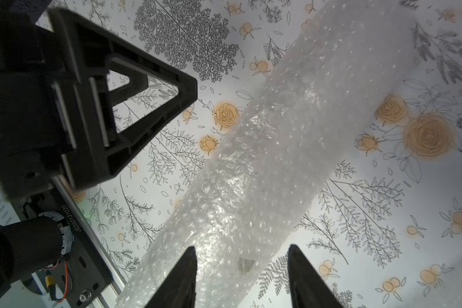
Q1. The bubble wrap at pixel [348, 60]: nearer than 4 in to the end effector's fingertips?
A: Yes
B: No
A1. B: No

